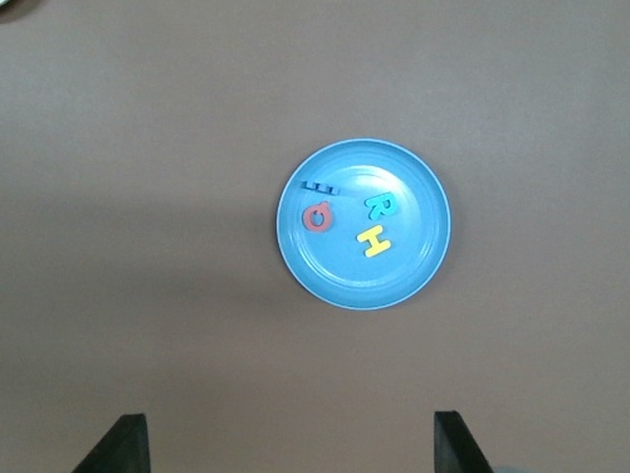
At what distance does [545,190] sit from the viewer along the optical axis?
55.2 cm

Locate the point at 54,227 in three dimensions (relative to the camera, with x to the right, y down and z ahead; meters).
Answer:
(-0.328, -0.012, 0.616)

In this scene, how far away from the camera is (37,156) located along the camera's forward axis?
1.981 ft

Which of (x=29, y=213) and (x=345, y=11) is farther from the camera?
(x=29, y=213)

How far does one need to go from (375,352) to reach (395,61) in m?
0.346

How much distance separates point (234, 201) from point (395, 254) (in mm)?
202

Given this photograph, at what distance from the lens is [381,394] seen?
608 mm

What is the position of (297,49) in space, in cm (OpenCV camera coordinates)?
(-2.0, -21.2, 55.5)

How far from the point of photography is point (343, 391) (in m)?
0.612

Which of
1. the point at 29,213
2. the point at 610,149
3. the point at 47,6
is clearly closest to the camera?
the point at 610,149

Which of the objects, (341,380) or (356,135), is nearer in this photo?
(356,135)

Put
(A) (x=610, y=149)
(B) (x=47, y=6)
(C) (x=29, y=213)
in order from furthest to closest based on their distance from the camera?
(C) (x=29, y=213) > (B) (x=47, y=6) > (A) (x=610, y=149)

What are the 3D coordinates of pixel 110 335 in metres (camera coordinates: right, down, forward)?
(-0.265, 0.128, 0.631)

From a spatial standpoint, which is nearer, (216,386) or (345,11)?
(345,11)

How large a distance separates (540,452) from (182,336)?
47.5cm

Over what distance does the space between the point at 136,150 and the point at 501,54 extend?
1.432 ft

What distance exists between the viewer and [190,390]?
0.632m

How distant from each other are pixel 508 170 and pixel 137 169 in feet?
1.440

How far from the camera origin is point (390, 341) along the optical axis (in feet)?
1.955

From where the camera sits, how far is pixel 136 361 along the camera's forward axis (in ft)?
2.078

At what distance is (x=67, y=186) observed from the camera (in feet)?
1.988

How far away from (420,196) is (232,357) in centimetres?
30.9

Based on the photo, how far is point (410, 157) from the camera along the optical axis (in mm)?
542
